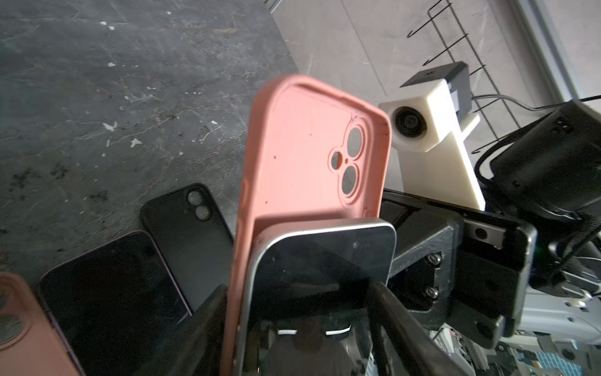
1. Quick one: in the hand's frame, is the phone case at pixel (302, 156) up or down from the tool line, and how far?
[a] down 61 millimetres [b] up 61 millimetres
b
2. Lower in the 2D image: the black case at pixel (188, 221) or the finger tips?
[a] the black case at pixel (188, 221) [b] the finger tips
b
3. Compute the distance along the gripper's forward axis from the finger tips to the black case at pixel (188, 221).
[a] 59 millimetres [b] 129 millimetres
b
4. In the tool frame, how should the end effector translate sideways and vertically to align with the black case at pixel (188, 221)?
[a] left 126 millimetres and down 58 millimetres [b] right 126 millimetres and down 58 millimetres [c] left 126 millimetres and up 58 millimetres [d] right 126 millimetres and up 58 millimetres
a
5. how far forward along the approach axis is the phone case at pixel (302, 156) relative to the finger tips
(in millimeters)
9 millimetres
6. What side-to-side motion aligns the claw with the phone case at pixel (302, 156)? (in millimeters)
Right 1 millimetre
